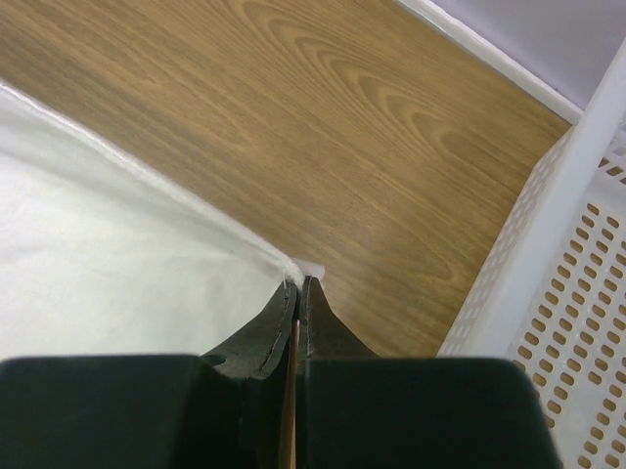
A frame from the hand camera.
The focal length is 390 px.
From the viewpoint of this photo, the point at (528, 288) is 13.0 centimeters away.
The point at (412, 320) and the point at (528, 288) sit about 11.0 centimeters from each other.
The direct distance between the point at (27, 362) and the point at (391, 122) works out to 24.1 centimeters.
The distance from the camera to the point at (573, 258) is 24.5 centimeters.
